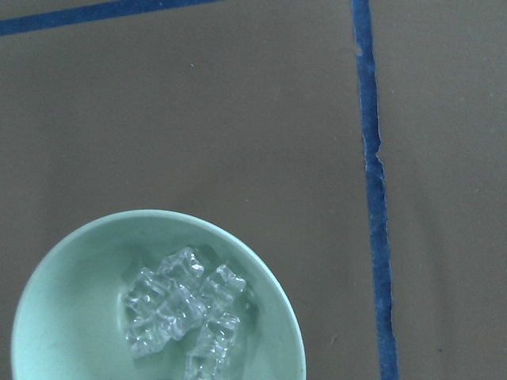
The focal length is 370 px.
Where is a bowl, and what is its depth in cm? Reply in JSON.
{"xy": [71, 316], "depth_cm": 19.4}
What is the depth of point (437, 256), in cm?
19.6
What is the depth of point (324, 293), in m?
0.204
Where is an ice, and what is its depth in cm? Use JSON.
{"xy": [223, 286], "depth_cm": 20.2}
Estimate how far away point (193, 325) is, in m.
0.208
